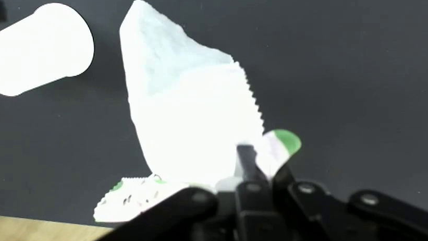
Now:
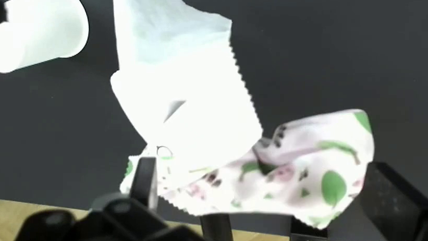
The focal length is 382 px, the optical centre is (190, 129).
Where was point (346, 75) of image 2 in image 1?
[355, 90]
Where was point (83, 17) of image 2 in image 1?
[88, 37]
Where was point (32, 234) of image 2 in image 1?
on the gripper
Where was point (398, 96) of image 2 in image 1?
[408, 109]
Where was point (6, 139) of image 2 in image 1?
[14, 158]
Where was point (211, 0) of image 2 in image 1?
[216, 18]
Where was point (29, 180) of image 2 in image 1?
[38, 198]
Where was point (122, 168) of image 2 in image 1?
hidden
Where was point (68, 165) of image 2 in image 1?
[77, 182]
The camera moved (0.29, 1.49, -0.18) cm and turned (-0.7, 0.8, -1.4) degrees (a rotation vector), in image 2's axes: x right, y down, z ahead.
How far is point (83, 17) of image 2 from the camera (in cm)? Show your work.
Same point in image 1: (88, 37)
Lens distortion: small
Corrected for the turn = (88, 37) rotated by (0.7, -0.8, 1.4) degrees = (84, 29)
Parallax in y = 29 - 17 = 12 px
Pixels from centre = 29 - 129 = -100 px
Depth = (focal length * move down - pixels from centre * move ahead) / parallax = (382 * 1.49 - (-100) * (-0.18)) / 12 = (569.18 - 18) / 12 = 551.18 / 12 = 45.9 cm
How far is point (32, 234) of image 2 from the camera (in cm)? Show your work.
Same point in image 1: it moves with the camera, so can't triangulate
Estimated depth ≈ 10.2 cm
